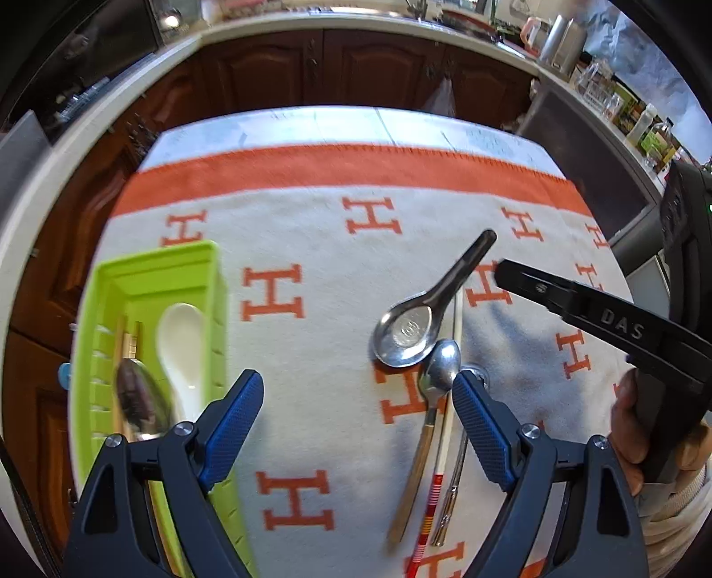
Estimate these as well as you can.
- What's the camera depth reading for the steel soup spoon at pixel column 407, row 329, in cm?
- 18.4 centimeters
- Find the real distance, not the image one, between the steel soup spoon at pixel column 407, row 329 and the white spoon at pixel column 182, row 347. I need it in cm.
- 15.2 centimeters
- please estimate depth for the white spoon at pixel column 182, row 347
I need it in cm.
- 15.1 centimeters
- Compute the depth of the metal spoon at pixel column 137, row 400 in camera coordinates. I need it in cm.
- 12.9 centimeters
- What's the camera depth reading for the green tray at pixel column 155, row 271, in cm?
- 16.3 centimeters
- Find the depth of the chopstick at pixel column 445, row 444. I need it in cm.
- 16.1 centimeters
